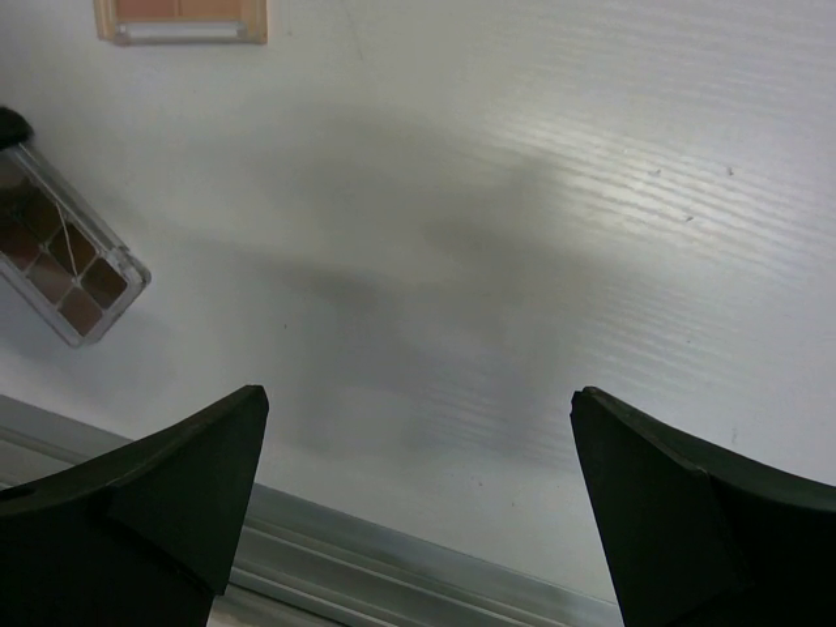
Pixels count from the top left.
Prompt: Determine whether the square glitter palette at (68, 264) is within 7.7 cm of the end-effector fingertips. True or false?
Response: False.

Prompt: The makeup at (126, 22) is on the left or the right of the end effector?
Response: Left.

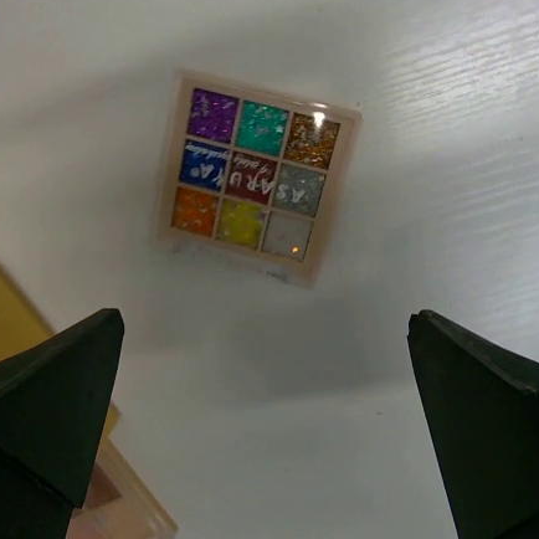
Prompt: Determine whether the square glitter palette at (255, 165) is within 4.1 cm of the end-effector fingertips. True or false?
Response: False.

